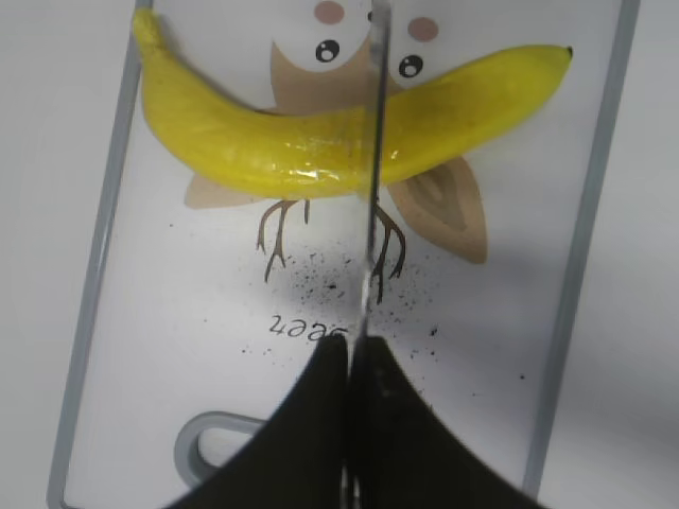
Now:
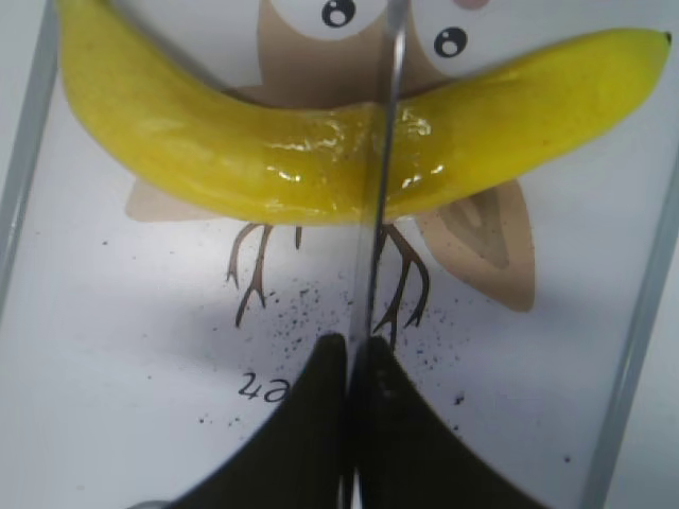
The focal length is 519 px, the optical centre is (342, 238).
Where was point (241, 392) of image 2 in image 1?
[271, 330]
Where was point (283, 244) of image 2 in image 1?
[296, 220]
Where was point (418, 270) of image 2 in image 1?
[397, 235]
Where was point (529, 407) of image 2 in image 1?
[489, 337]
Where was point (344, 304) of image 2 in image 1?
[343, 263]
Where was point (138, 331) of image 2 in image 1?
[196, 287]
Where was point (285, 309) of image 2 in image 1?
[300, 268]
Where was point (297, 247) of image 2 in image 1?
[306, 223]
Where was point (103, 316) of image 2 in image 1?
[172, 277]
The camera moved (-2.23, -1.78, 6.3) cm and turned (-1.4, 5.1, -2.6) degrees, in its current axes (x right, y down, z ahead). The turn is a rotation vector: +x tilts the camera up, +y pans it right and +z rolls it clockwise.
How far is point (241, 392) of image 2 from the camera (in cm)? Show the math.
In image 1: (271, 330)
Lens distortion: small
With the camera's turn undone = (271, 330) rotated by (1.4, -5.1, 2.6) degrees = (220, 314)
Disparity in y = 314 - 392 = -78 px
Pixels from centre = 314 - 238 = 76 px
Depth = (focal length * move down - pixels from centre * move ahead) / disparity = (519 * (-1.78) - 76 * 6.3) / (-78) = (-923.82 - 478.8) / (-78) = -1402.62 / (-78) = 18.0 cm
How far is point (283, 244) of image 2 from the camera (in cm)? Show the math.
In image 1: (296, 220)
Lens distortion: small
With the camera's turn undone = (296, 220) rotated by (1.4, -5.1, 2.6) degrees = (250, 204)
Disparity in y = 204 - 244 = -40 px
Pixels from centre = 204 - 238 = -34 px
Depth = (focal length * move down - pixels from centre * move ahead) / disparity = (519 * (-1.78) - (-34) * 6.3) / (-40) = (-923.82 - (-214.2)) / (-40) = -709.62 / (-40) = 17.7 cm
